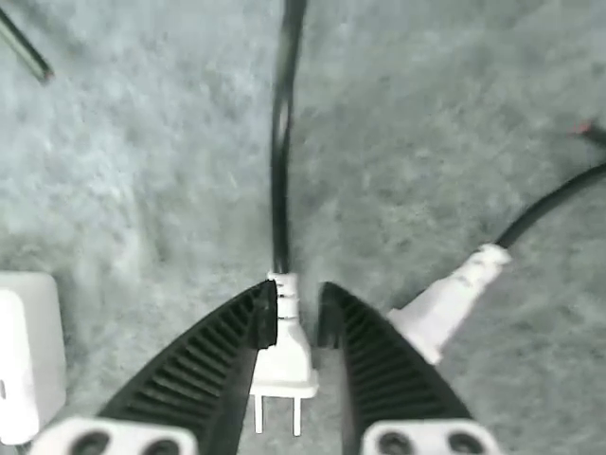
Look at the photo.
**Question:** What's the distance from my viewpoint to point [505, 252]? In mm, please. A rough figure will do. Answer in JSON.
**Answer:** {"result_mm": 126}

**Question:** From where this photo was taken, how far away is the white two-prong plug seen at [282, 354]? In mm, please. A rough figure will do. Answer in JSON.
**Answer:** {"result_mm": 141}

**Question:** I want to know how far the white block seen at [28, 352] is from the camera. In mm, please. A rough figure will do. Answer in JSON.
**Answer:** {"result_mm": 131}

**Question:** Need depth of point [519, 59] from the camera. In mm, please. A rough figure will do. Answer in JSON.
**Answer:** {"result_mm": 119}

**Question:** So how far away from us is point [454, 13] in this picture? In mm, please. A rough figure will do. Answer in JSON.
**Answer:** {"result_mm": 118}

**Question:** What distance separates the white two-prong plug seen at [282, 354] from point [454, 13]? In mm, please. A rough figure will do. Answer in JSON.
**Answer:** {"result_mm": 113}

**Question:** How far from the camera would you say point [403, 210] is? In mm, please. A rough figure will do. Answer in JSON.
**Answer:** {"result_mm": 131}

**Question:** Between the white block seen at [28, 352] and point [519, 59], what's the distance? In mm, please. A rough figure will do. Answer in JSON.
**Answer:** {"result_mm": 166}

